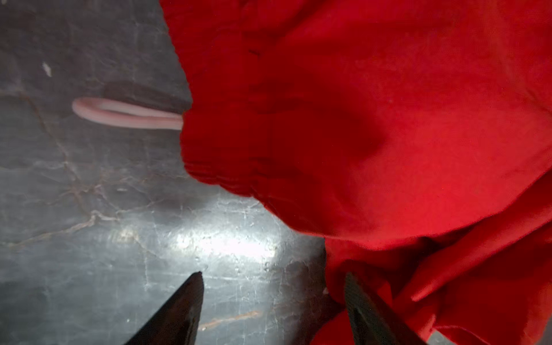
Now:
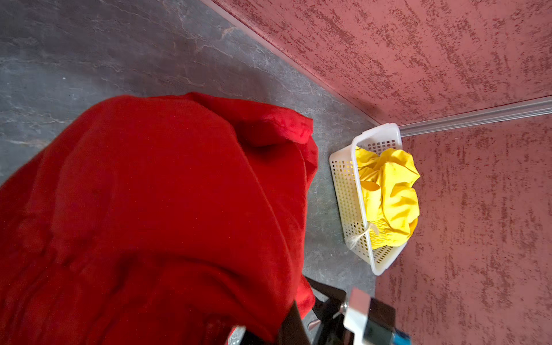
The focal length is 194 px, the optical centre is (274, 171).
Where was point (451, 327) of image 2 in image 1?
out of view
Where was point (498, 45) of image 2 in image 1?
out of view
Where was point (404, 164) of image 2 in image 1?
out of view
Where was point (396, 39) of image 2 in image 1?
out of view
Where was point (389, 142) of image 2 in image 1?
out of view
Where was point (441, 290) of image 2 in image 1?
out of view
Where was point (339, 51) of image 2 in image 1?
out of view
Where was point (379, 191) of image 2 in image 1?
out of view
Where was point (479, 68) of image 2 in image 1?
out of view
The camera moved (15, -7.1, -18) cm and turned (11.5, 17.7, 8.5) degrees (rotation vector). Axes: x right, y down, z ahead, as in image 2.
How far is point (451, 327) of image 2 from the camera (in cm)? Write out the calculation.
Match in image 1: out of view, so can't triangulate
Estimated depth ≈ 57.3 cm
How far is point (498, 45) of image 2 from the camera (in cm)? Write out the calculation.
Match in image 1: out of view, so can't triangulate
Estimated depth ≈ 37.7 cm
